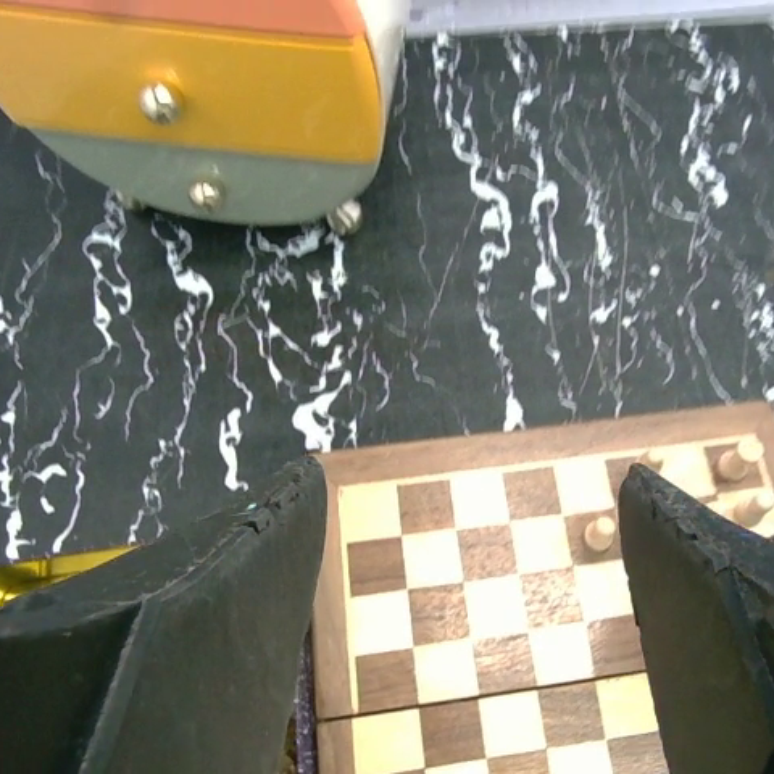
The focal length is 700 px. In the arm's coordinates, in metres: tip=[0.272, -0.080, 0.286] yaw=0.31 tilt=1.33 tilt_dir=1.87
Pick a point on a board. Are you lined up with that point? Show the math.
Board: pixel (471, 611)
Spot straight below the gripper: (450, 629)
Gap right in the image ≈ 0.011 m
Gap up in the image ≈ 0.009 m
Image right, in the arm's axes = (cos(yaw), sin(yaw)) = (cos(0.31), sin(0.31)) = (0.952, 0.305)
Image up, in the arm's axes = (-sin(yaw), cos(yaw)) = (-0.305, 0.952)
Move = gap right × image right + gap up × image up = 0.011 × (0.952, 0.305) + 0.009 × (-0.305, 0.952) = (0.008, 0.012) m
New position = tip + move = (0.272, -0.080) + (0.008, 0.012) = (0.280, -0.068) m
Distance to move = √(0.008² + 0.012²) = 0.014 m
Lined up (within 0.02 m)? 0.014 < 0.02, so yes
